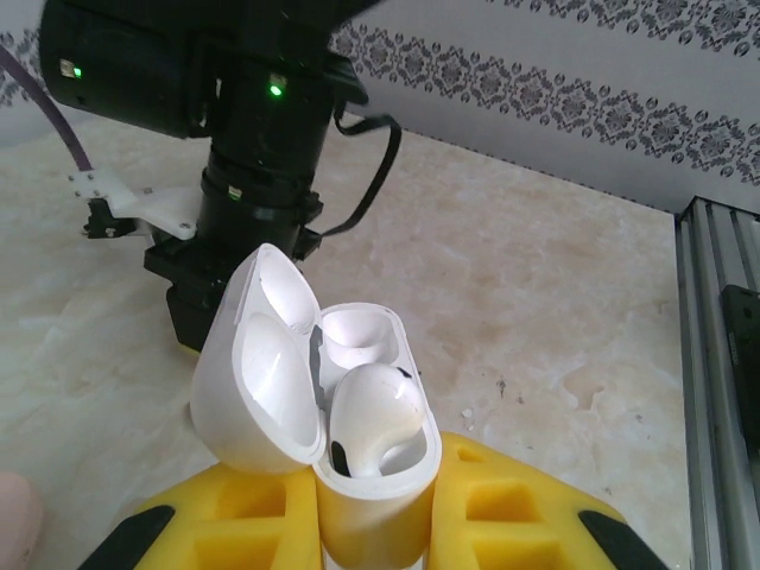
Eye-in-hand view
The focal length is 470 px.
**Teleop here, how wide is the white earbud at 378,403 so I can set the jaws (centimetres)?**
1.4 cm

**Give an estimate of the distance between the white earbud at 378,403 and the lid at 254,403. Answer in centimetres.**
1.9 cm

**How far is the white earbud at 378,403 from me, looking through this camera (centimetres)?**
7.1 cm

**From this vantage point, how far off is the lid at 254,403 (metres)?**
0.061 m

